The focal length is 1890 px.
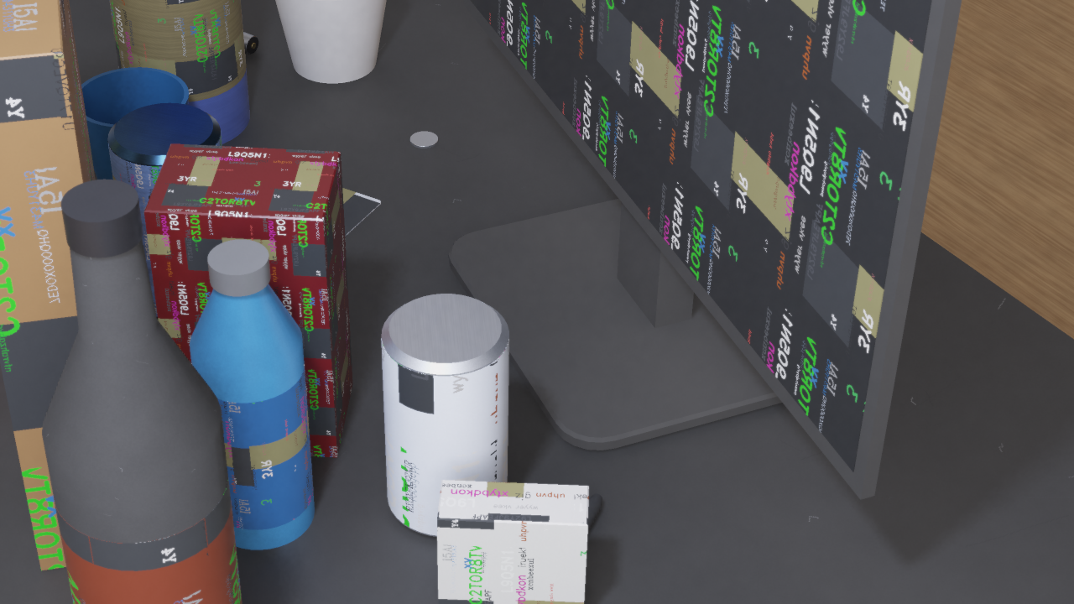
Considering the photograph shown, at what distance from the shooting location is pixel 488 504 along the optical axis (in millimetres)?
945

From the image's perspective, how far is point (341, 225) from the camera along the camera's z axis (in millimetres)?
1038

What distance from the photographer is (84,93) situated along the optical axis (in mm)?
1243

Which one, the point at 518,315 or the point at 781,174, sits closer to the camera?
the point at 781,174

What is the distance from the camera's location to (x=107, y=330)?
2.506 ft

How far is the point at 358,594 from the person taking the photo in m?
0.99

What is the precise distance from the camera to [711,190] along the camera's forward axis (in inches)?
39.80

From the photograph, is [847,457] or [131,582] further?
[847,457]

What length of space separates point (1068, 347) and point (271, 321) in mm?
512

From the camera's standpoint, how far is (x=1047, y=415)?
1.11m

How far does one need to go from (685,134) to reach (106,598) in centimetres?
40.0

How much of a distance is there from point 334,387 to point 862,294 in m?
0.31

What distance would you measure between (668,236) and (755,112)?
15.2 centimetres

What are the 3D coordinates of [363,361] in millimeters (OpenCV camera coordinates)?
(-105, 36, 1141)

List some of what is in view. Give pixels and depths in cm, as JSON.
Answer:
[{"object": "bottle", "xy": [257, 396], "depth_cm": 94.9}, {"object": "coin", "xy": [424, 139], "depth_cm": 133.5}]

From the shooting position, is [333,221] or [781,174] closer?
[781,174]

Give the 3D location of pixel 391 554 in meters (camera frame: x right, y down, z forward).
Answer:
(-0.078, 0.135, 1.013)

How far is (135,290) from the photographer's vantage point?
75.9 centimetres
